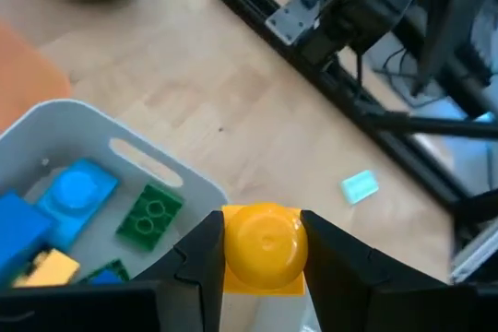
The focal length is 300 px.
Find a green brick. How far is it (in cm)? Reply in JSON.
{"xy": [149, 217], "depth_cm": 22.3}
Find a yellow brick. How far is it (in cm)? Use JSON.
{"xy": [259, 248], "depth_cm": 8.8}
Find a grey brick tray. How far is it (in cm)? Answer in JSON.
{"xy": [76, 117], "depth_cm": 18.9}
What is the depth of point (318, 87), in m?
0.455
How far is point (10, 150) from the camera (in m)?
0.166
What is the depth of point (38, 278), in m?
0.175
